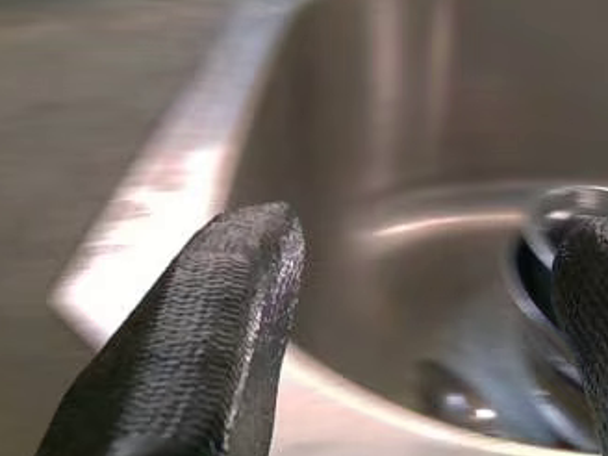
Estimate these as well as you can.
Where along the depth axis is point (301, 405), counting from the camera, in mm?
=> 151 mm
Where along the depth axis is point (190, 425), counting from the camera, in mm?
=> 61 mm
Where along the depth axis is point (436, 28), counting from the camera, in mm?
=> 517 mm
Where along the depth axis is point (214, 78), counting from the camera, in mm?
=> 321 mm
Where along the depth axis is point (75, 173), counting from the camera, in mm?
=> 251 mm
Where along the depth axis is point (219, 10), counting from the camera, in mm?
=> 415 mm
